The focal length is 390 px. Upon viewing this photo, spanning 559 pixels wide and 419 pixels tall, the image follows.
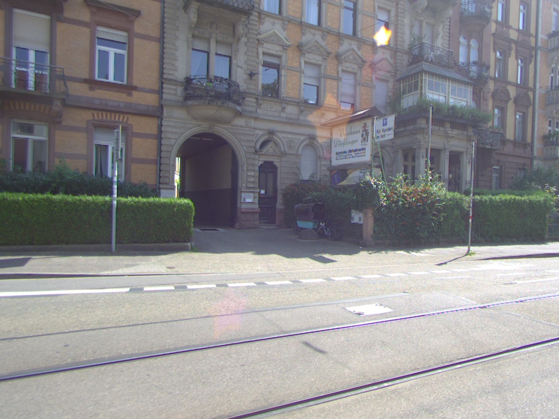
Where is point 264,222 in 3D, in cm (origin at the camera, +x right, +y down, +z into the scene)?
(-66, 56, 1812)

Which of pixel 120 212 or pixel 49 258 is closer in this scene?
pixel 49 258

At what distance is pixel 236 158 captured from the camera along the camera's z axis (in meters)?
17.7

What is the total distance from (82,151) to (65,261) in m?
7.28

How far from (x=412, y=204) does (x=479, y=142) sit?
12.3 m

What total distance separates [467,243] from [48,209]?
45.7 feet

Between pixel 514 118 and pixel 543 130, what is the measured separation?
2822mm

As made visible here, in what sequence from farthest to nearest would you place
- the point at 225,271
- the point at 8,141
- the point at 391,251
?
the point at 8,141 → the point at 391,251 → the point at 225,271

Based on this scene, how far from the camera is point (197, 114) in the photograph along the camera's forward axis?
53.0 feet

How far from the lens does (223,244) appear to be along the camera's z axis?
41.6 feet

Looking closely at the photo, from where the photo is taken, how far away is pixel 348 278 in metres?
8.00

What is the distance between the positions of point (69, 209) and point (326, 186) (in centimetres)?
1187

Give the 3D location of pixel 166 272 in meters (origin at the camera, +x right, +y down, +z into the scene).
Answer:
(-2.33, 1.24, 8.23)

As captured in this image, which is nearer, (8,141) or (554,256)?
(554,256)

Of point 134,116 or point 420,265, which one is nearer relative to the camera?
point 420,265

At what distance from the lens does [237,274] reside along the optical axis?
8.07 m

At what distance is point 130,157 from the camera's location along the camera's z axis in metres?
15.6

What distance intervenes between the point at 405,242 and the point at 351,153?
3.74m

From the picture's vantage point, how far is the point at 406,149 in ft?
72.2

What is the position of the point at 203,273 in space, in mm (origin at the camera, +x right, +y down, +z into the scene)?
(-1575, 1279, 8346)

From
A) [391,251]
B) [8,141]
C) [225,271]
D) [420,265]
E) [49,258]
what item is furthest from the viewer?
[8,141]

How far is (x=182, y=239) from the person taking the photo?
432 inches

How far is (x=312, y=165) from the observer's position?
1960 centimetres
